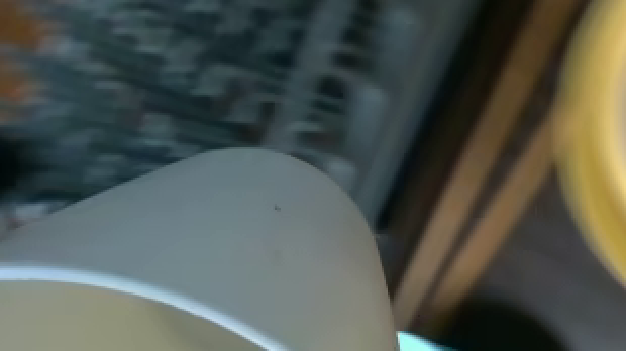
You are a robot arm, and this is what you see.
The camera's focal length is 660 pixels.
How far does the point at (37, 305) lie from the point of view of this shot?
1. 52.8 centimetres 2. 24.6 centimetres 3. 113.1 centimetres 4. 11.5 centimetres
4
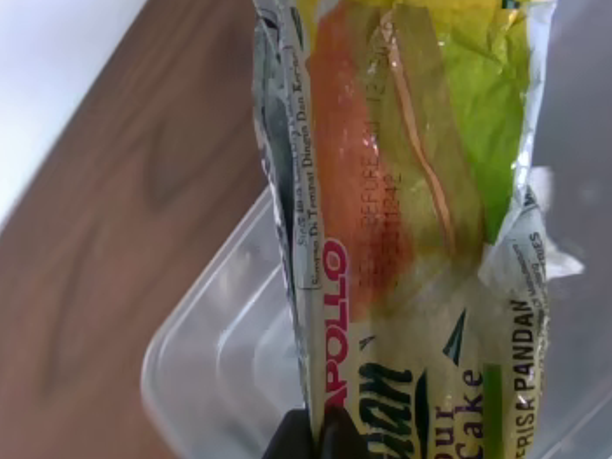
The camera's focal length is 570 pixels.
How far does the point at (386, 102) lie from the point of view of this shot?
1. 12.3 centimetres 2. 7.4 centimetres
1
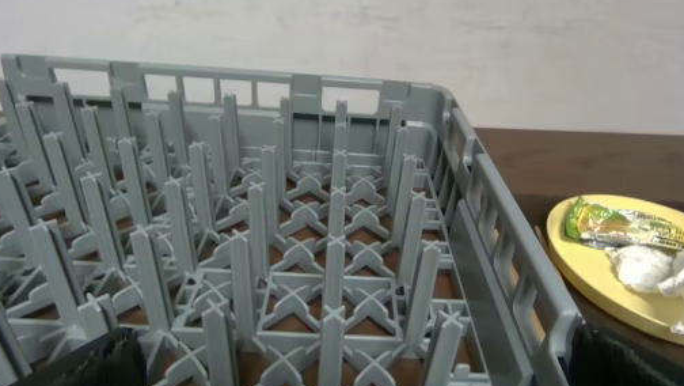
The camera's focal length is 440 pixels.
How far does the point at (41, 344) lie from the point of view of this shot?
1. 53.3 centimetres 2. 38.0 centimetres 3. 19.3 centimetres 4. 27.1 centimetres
4
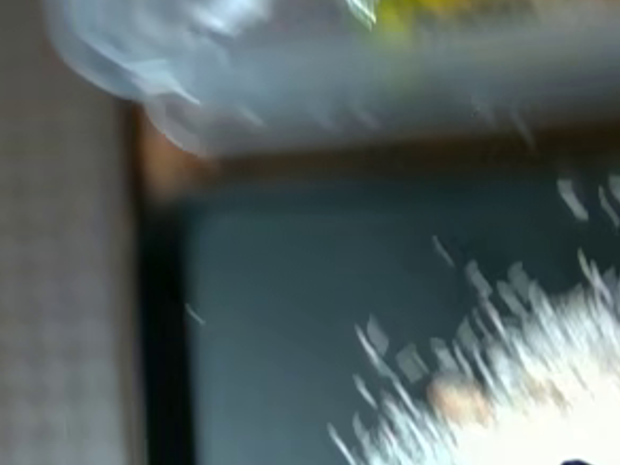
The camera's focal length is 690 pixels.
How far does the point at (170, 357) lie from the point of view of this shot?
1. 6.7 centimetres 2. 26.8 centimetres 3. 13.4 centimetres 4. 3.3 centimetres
2
